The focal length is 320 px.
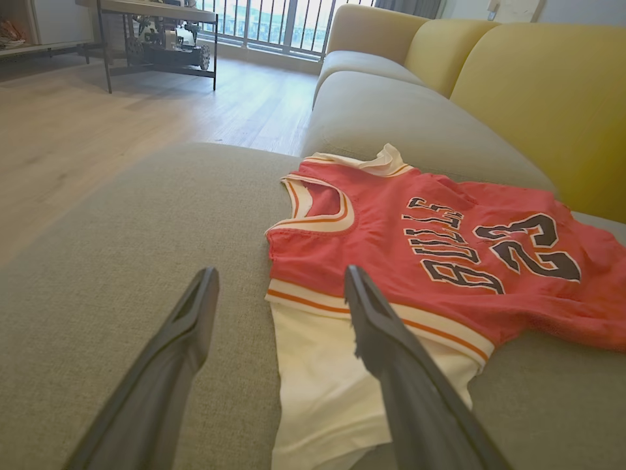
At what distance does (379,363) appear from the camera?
0.252ft

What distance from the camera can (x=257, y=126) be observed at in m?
1.598

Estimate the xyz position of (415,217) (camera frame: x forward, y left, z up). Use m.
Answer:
(0.352, -0.107, 0.019)

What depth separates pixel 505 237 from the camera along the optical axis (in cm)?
32.7

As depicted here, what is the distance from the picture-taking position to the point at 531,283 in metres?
0.285

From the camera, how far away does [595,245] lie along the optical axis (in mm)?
344

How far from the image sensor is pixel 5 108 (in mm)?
1217

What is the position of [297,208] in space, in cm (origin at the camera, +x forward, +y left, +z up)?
(32.8, 1.7, 2.7)

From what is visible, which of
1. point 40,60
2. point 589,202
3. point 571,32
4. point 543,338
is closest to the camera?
point 543,338

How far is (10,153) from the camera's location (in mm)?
961

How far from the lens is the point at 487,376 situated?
8.70 inches

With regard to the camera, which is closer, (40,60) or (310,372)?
(310,372)

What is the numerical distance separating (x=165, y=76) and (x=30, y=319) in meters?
2.333

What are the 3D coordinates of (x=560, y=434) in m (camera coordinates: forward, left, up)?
(0.203, -0.149, -0.120)

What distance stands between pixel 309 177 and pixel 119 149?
1.087 meters

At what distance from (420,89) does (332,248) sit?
130.8cm

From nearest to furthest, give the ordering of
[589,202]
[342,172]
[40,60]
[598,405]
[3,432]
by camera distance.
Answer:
1. [3,432]
2. [598,405]
3. [342,172]
4. [589,202]
5. [40,60]

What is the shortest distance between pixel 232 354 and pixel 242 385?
1.9 cm

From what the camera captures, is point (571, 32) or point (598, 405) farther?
point (571, 32)

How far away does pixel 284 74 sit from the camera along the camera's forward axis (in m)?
2.766

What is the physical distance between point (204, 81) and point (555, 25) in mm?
1928

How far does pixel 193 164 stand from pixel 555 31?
3.568ft

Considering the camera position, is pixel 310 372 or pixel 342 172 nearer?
pixel 310 372
